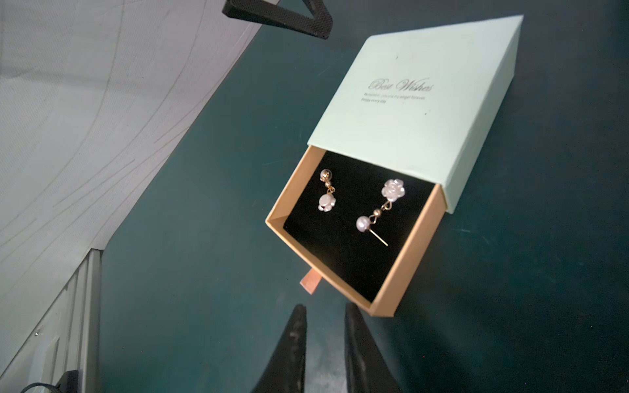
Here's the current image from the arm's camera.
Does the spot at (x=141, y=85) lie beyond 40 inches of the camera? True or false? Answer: false
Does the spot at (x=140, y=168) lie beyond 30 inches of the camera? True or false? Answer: false
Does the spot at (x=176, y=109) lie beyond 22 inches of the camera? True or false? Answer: false
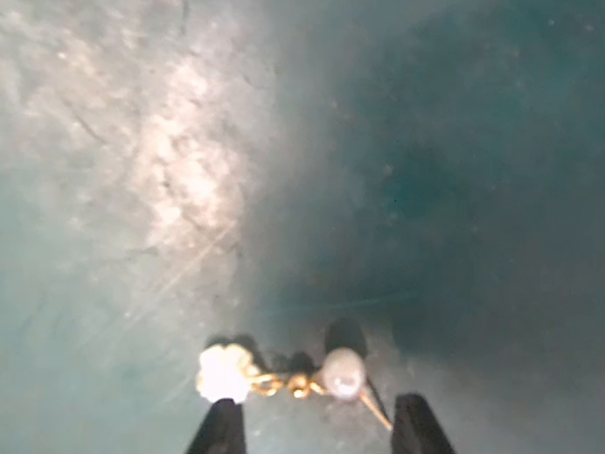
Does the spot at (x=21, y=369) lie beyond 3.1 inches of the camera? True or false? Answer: true
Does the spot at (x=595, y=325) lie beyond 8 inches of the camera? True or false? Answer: false
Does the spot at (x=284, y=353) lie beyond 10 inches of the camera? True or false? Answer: false
